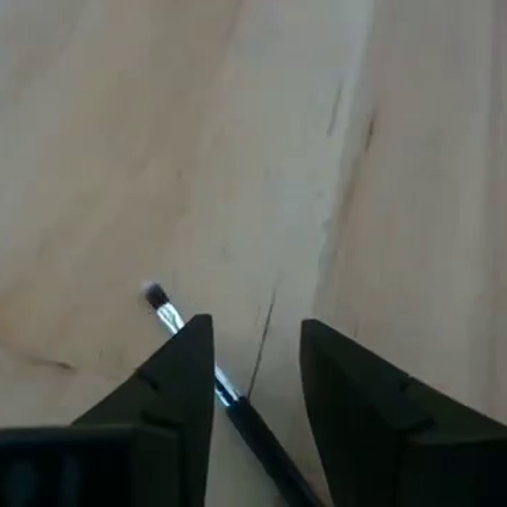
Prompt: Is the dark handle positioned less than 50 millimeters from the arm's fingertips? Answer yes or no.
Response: yes

